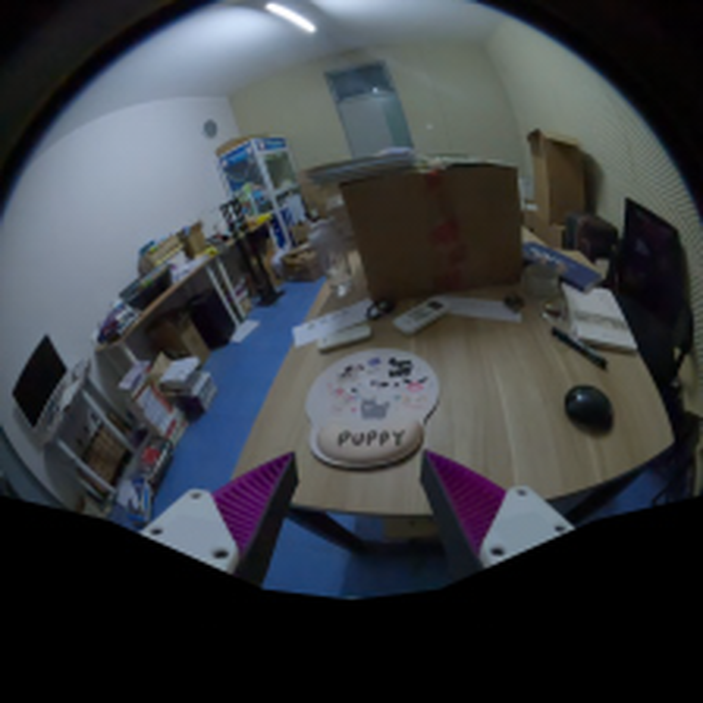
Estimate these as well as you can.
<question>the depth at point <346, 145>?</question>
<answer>In this image, the depth of point <346, 145> is roughly 298.0cm.</answer>
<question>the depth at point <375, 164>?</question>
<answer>In this image, the depth of point <375, 164> is roughly 49.8cm.</answer>
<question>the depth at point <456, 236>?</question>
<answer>In this image, the depth of point <456, 236> is roughly 56.0cm.</answer>
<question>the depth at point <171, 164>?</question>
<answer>In this image, the depth of point <171, 164> is roughly 189.9cm.</answer>
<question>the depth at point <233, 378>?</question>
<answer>In this image, the depth of point <233, 378> is roughly 183.2cm.</answer>
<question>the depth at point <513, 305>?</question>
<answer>In this image, the depth of point <513, 305> is roughly 54.7cm.</answer>
